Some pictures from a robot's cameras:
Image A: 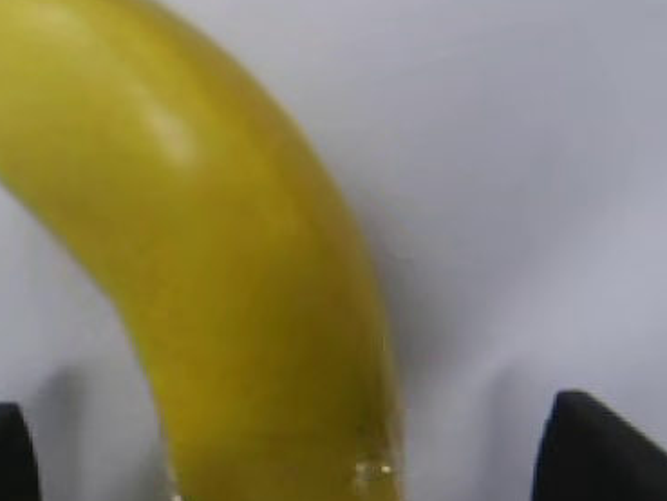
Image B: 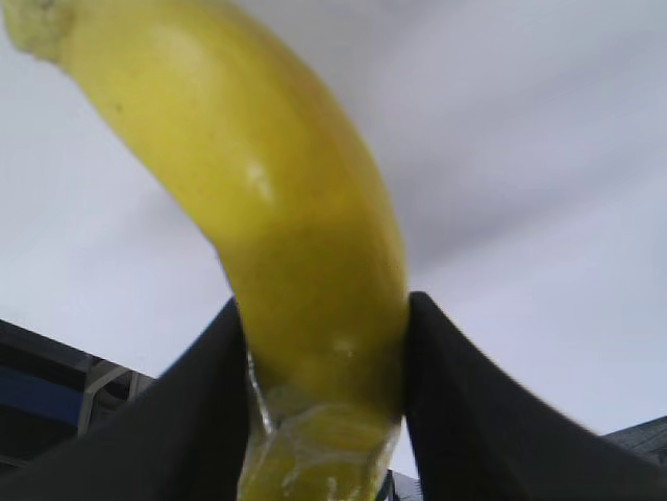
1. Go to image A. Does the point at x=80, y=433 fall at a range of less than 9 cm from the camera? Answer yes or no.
No.
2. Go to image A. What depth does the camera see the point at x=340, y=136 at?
13.5 cm.
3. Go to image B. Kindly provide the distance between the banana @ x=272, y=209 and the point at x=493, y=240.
11.8 cm.
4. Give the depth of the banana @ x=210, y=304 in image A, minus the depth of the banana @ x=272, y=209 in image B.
2.5 cm.
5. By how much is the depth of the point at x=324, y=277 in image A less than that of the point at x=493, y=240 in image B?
7.0 cm.
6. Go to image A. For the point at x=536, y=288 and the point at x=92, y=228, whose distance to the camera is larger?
The point at x=536, y=288.
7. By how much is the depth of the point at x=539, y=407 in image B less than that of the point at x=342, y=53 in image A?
5.6 cm.
